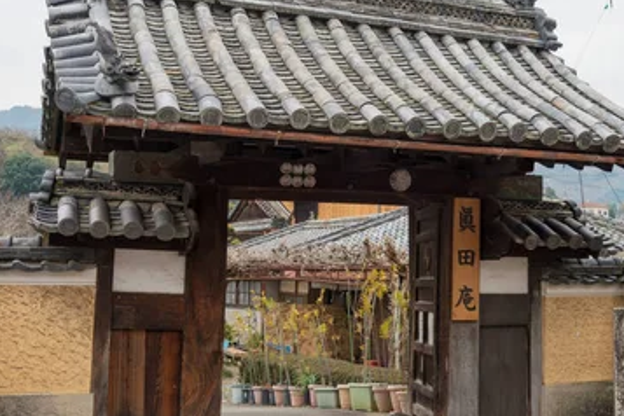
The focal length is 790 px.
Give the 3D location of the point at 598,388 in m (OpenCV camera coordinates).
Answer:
(3.46, 2.18, 9.38)

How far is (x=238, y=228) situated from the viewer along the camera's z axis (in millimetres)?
33052

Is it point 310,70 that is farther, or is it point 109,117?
point 310,70

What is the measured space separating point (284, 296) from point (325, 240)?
2493mm

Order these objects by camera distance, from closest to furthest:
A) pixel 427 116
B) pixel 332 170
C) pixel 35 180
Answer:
1. pixel 427 116
2. pixel 332 170
3. pixel 35 180

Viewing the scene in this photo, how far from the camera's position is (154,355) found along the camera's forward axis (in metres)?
8.12

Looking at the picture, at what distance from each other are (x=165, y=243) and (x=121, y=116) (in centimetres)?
232

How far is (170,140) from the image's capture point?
23.6 feet

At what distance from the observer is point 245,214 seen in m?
33.6

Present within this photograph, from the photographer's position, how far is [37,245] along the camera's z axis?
317 inches

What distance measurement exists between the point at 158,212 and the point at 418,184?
288cm

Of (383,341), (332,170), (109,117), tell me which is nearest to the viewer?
(109,117)

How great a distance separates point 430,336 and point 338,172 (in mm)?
2412

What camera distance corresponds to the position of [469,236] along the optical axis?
902 centimetres

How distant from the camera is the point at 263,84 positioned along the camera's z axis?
7436mm

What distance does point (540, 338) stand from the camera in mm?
9188

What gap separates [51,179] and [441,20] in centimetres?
512

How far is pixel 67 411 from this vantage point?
25.4 feet

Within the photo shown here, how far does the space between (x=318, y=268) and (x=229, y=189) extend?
11091mm

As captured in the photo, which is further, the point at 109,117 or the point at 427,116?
the point at 427,116

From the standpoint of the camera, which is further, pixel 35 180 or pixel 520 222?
pixel 35 180

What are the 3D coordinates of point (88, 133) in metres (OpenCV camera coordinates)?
(-1.81, -0.61, 6.59)

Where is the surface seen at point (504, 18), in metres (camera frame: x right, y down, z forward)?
(2.60, -2.56, 10.54)
